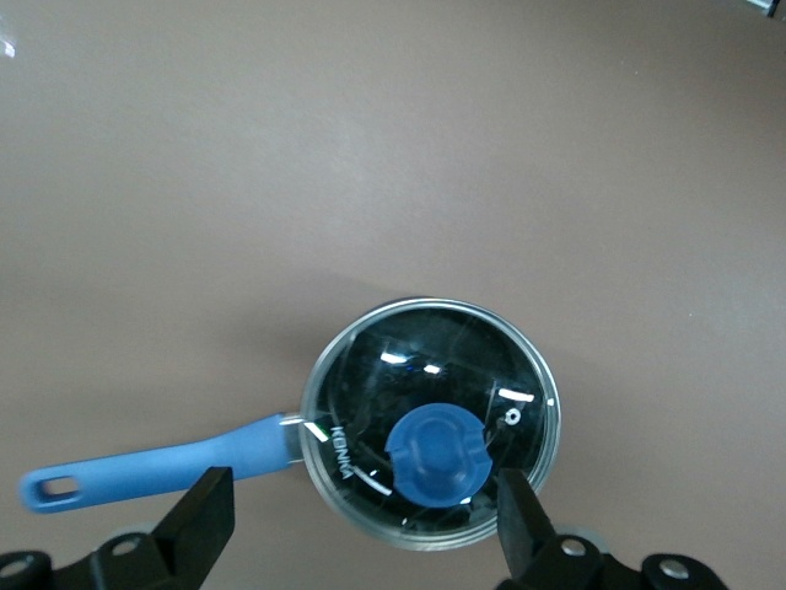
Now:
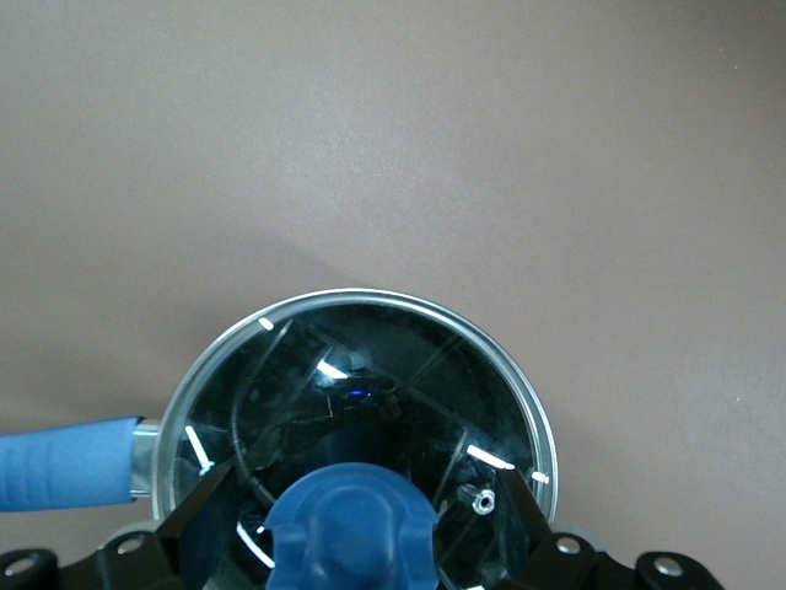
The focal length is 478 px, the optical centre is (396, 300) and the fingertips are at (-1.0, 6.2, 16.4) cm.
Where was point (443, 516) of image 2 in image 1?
[492, 441]
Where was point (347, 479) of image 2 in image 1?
[427, 414]
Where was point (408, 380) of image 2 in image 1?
[447, 352]
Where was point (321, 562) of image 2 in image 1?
[421, 465]
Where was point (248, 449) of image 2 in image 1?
[352, 422]
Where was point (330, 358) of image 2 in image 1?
[395, 347]
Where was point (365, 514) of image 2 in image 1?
[441, 433]
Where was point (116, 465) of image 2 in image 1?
[276, 445]
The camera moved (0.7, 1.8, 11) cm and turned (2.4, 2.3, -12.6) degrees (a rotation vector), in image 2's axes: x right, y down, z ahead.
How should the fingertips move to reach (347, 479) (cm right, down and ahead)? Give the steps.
Same point in image 1: (427, 414)
Lens distortion: small
With the camera's turn undone = (427, 414) rotated by (-2.4, -2.3, 12.6) degrees = (380, 437)
Disparity in y = 437 - 479 = -42 px
Pixels from centre = 437 - 300 = 137 px
Depth = (focal length × move down - pixels from centre × move ahead) / disparity = (478 × 1.8 - 137 × 11) / (-42) = (860.4 - 1507) / (-42) = -646.6 / (-42) = 15.4 cm
Right of the camera = (x - centre x) × depth / focal length = (347 - 396) × 15.4 / 478 = -1.6 cm
Down from the camera = (y - centre y) × depth / focal length = (479 - 300) × 15.4 / 478 = 5.8 cm
Offset = (right, down, depth) - fingertips = (-1.6, 5.8, 15.4) - (-1.0, 6.2, 16.4) = (-0.6, -0.4, -1.0) cm
Would closing now pinch that exact spot? yes
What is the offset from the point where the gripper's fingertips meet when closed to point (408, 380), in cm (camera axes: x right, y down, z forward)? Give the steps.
Same point in image 1: (447, 352)
Lens distortion: small
With the camera's turn undone = (447, 352) rotated by (-2.4, -2.3, 12.6) degrees = (413, 380)
Disparity in x = 413 - 408 = 5 px, too small to triangulate
Estimated depth ≈ 21.3 cm
Right of the camera = (x - centre x) × depth / focal length = (408 - 396) × 21.3 / 478 = 0.5 cm
Down from the camera = (y - centre y) × depth / focal length = (380 - 300) × 21.3 / 478 = 3.6 cm
Offset = (right, down, depth) - fingertips = (0.5, 3.6, 21.3) - (-1.0, 6.2, 16.4) = (1.5, -2.6, 4.9) cm
Would closing now pinch that exact spot? no
